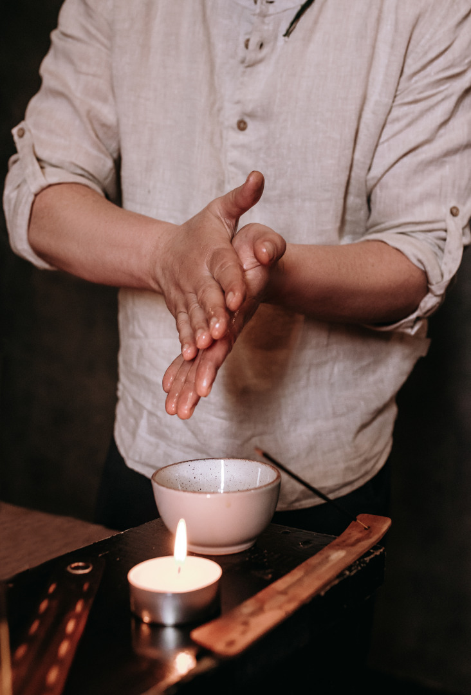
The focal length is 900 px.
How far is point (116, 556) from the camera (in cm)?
69.1
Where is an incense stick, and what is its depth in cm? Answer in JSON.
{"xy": [309, 486], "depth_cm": 73.0}
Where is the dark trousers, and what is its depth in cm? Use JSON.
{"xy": [140, 501], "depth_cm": 102.7}
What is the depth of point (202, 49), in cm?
100.1
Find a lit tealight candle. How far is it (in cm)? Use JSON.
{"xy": [175, 585], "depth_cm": 61.0}
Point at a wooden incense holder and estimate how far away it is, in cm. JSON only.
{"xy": [289, 591], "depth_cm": 60.6}
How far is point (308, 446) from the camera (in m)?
1.002
